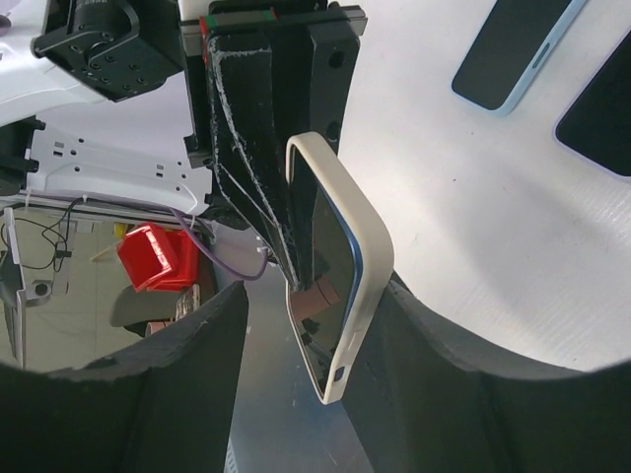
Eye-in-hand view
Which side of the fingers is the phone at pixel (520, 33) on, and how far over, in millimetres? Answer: For the phone at pixel (520, 33): 167 millimetres right.
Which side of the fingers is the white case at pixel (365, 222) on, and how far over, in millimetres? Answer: For the white case at pixel (365, 222): 18 millimetres right.
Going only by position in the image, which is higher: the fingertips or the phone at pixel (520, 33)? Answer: In the image, the phone at pixel (520, 33) appears higher than the fingertips.
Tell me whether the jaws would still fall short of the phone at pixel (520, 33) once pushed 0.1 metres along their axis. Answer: Yep.
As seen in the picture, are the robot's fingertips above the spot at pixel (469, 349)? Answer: Yep.
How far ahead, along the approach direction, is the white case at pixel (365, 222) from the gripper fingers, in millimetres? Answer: The white case at pixel (365, 222) is 6 millimetres ahead.
